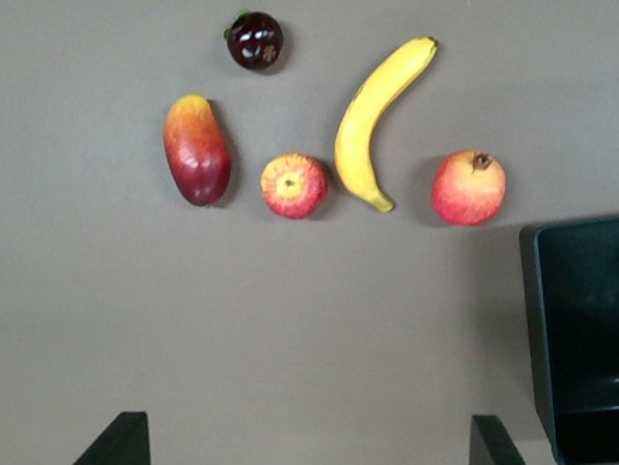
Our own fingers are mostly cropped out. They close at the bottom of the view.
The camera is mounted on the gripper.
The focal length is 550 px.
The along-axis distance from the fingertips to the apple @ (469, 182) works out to 385 mm.
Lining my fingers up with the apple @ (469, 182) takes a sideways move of 134 mm right.
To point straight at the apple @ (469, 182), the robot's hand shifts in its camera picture up.
